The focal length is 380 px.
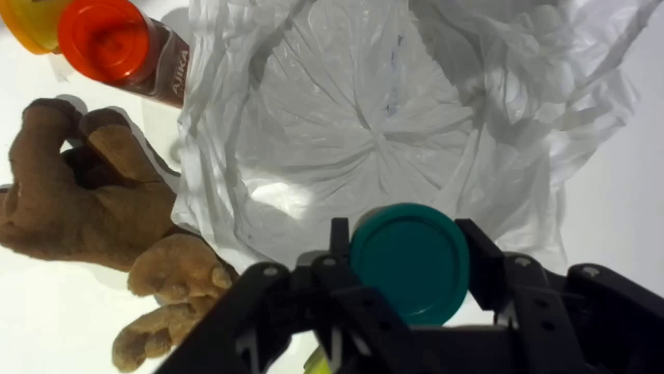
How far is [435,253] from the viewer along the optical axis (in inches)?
5.47

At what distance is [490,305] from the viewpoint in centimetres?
13.4

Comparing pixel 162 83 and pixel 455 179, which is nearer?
pixel 162 83

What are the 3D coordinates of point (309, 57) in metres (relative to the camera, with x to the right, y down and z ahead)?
(-0.018, -0.101, 0.293)

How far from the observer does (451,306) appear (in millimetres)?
137

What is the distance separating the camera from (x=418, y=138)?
0.310 meters

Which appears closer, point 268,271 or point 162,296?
point 268,271

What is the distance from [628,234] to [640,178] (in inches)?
2.02

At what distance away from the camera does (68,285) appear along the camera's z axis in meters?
0.304

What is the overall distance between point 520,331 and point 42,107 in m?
0.304

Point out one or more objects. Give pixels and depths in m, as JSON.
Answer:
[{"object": "teal-lidded tub", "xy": [410, 262], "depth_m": 0.137}]

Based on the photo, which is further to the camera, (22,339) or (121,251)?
(22,339)

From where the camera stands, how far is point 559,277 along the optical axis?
0.410 ft

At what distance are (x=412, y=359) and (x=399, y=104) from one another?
0.834ft

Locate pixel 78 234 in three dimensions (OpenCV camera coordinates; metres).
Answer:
(-0.147, 0.026, 0.219)

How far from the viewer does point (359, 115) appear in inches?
11.84

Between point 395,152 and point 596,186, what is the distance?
19.0 cm

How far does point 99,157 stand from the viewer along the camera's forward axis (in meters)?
0.272
